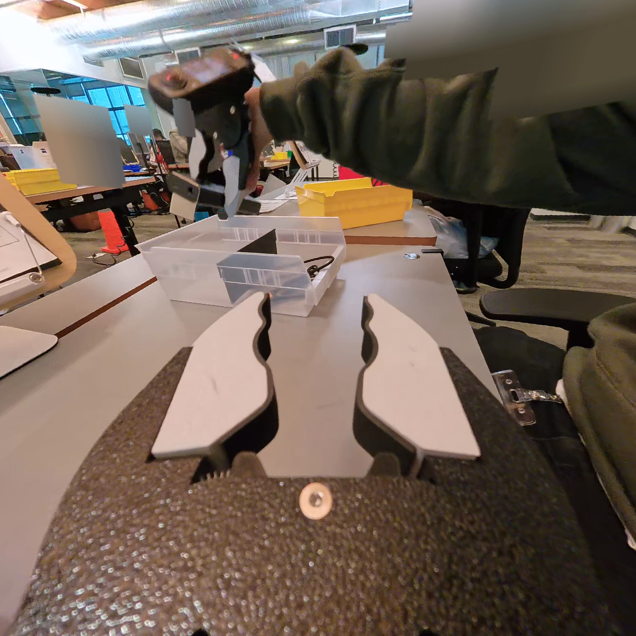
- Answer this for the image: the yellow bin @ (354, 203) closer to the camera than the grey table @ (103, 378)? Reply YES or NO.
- NO.
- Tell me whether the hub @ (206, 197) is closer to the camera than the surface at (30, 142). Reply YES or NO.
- YES.
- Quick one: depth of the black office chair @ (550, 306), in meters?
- Around 0.418 m.
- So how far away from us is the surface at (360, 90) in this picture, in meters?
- Around 0.296 m.
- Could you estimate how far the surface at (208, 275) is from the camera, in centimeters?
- Around 41.2 cm.
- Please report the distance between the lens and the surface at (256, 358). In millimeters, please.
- Around 86 mm.
